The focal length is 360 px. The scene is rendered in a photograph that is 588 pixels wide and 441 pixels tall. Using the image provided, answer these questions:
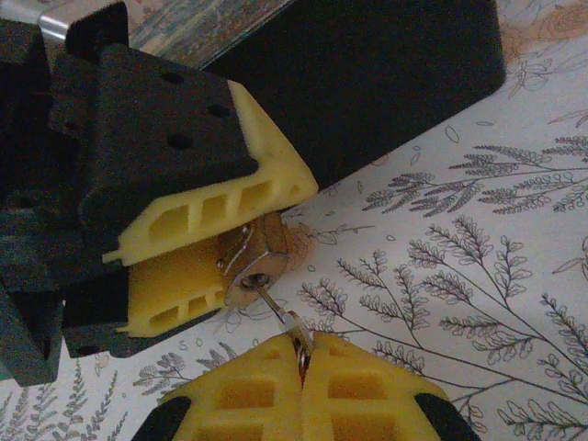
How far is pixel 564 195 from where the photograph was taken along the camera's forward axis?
0.123m

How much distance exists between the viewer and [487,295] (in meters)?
0.118

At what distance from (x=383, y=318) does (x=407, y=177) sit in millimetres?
67

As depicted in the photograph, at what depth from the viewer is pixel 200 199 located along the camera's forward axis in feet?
0.267

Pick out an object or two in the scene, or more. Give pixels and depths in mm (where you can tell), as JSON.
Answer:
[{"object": "key", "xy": [283, 312]}, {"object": "padlock", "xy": [257, 264], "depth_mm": 100}, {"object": "dark box", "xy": [386, 83], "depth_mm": 149}, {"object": "fern-printed table cover", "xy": [478, 239], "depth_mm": 130}]

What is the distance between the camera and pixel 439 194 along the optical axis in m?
0.150

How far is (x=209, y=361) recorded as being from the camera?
0.163 metres

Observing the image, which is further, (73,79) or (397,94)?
(397,94)

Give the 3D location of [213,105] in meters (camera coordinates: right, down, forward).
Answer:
(-0.022, -0.030, 0.093)

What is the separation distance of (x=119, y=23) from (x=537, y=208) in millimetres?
176

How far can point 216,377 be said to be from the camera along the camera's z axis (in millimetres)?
71

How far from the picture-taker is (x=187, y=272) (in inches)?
4.43

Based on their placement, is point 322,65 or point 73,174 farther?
point 322,65

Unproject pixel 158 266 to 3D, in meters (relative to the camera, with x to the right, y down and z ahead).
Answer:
(-0.043, 0.015, 0.111)

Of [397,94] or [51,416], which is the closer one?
[397,94]

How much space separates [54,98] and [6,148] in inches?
0.86

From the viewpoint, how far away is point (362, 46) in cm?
13.5

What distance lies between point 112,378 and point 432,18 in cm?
22.7
